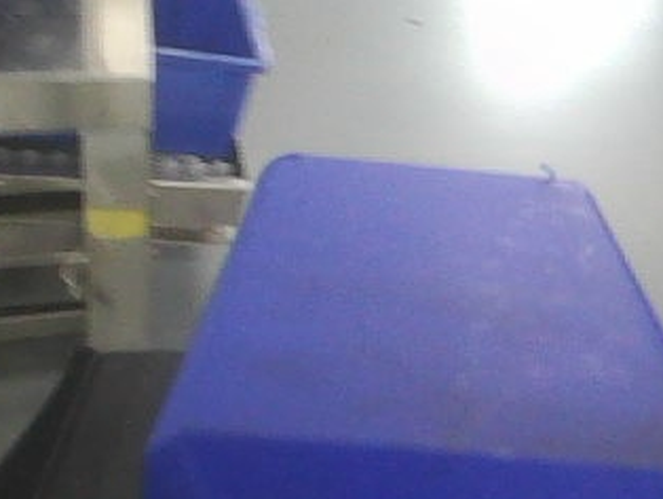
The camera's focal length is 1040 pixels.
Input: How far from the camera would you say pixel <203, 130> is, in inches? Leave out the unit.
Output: 52.5
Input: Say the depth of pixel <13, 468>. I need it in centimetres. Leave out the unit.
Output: 9.3
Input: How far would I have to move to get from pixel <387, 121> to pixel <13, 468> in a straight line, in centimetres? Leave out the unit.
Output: 182.2
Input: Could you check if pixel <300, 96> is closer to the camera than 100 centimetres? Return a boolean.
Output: False
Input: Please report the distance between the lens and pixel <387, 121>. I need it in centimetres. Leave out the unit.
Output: 189.3
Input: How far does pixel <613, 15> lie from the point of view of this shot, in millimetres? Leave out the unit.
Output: 2274
